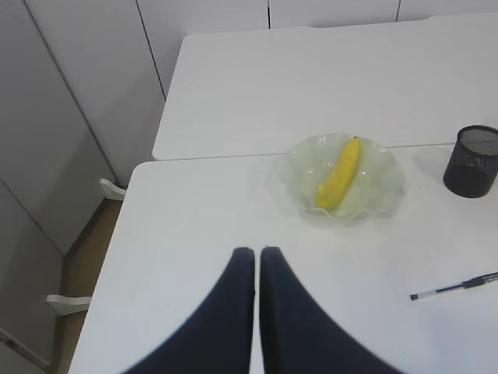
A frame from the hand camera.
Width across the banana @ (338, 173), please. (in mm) It's about 41 millimetres across.
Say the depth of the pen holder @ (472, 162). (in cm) I'd estimate 64.5 centimetres.
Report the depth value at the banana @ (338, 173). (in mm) Around 701 millimetres.
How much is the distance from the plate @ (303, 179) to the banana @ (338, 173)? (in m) Approximately 0.070 metres.
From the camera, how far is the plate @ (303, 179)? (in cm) Close to 73.8 centimetres.
